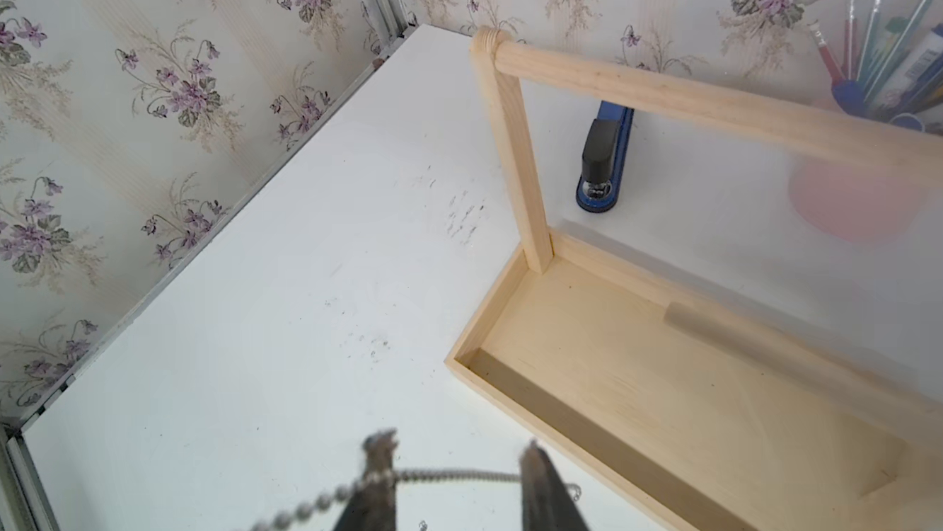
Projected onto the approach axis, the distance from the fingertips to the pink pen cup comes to 0.276 m.
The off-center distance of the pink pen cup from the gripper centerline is 0.319 m right.
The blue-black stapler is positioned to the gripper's right.
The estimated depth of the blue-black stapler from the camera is 0.461 m.
